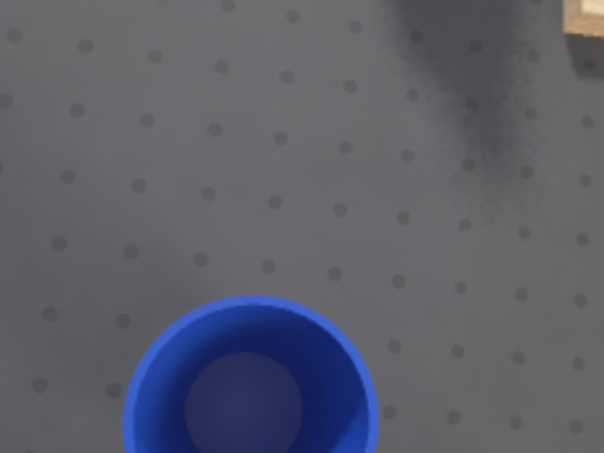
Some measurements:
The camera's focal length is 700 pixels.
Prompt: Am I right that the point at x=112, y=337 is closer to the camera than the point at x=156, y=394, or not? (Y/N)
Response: N

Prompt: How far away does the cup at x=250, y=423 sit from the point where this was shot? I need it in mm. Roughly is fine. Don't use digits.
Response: two hundred eighty-five millimetres

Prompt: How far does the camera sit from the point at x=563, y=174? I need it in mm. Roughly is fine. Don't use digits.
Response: three hundred thirty-two millimetres

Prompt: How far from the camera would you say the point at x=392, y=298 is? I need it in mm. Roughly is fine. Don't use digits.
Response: three hundred eight millimetres

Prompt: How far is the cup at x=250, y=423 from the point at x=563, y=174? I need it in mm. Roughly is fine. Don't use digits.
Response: one hundred eighty-seven millimetres

